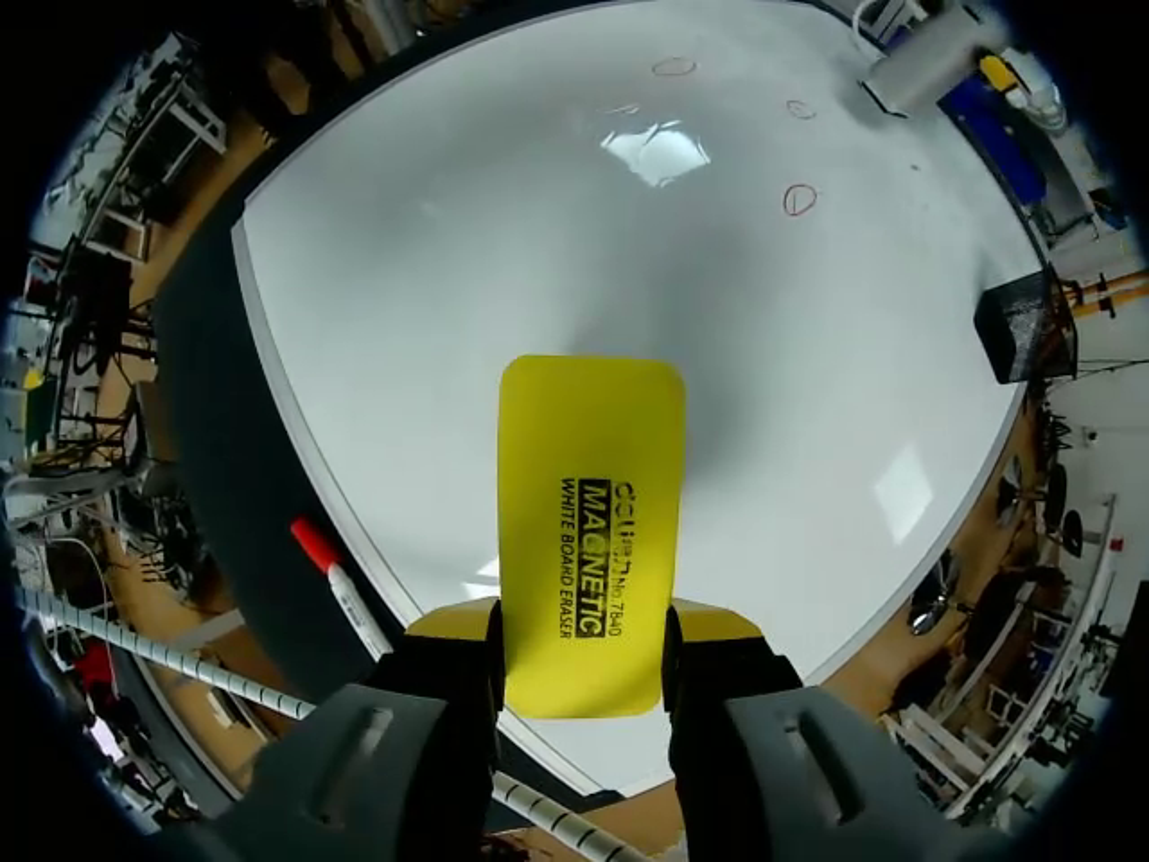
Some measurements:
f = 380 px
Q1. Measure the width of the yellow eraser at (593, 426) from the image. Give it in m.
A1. 0.044 m

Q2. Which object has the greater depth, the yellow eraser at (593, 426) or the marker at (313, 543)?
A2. the marker

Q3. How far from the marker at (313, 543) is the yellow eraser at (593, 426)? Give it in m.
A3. 0.201 m

